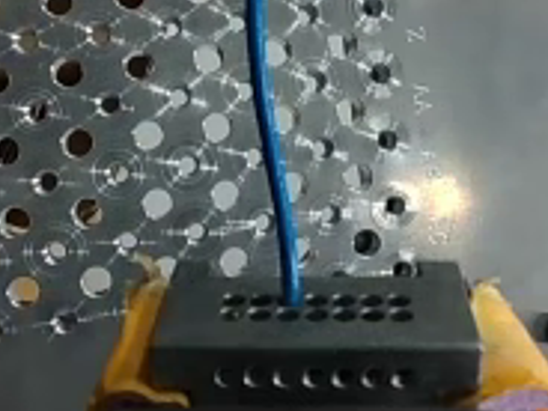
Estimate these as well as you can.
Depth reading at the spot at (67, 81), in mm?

257 millimetres

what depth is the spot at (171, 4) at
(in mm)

258 millimetres

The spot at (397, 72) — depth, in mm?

268 millimetres

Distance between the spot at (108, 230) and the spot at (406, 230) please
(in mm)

88 millimetres

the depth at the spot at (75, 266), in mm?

258 millimetres

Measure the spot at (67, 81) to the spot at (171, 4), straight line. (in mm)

37 millimetres

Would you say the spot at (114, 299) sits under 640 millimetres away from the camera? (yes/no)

yes

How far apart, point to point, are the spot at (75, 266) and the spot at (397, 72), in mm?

110 millimetres

